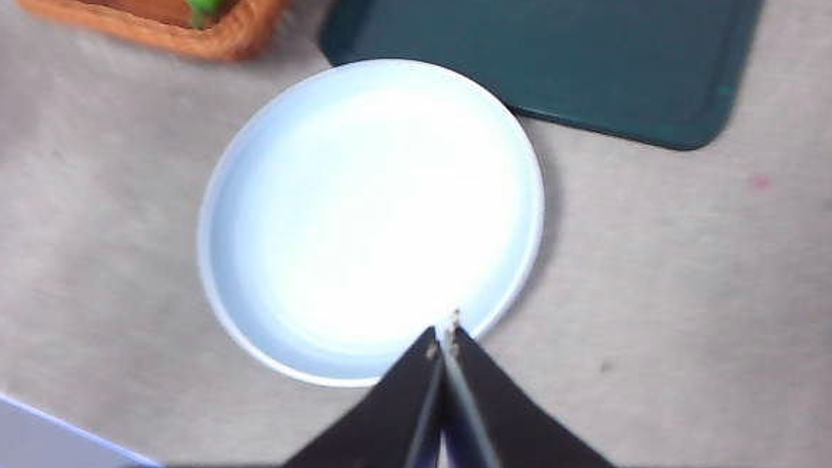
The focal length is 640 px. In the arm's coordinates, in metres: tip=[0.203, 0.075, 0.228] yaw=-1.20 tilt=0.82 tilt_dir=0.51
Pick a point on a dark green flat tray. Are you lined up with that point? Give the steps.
Dark green flat tray: at (576, 5)
Spot straight below the gripper: (500, 450)
Gap right in the picture ≈ 0.056 m
Gap up in the picture ≈ 0.267 m
Picture right, in the arm's axes = (cos(yaw), sin(yaw)) = (cos(-1.20), sin(-1.20)) = (0.362, -0.932)
Picture up, in the arm's axes = (-sin(yaw), cos(yaw)) = (0.932, 0.362)
Move = gap right × picture right + gap up × picture up = 0.056 × (0.362, -0.932) + 0.267 × (0.932, 0.362) = (0.269, 0.044) m
New position = tip + move = (0.203, 0.075) + (0.269, 0.044) = (0.472, 0.119) m
Distance to move = √(0.269² + 0.044²) = 0.273 m
Lined up (within 0.02 m)? 0.273 ≥ 0.02, so no
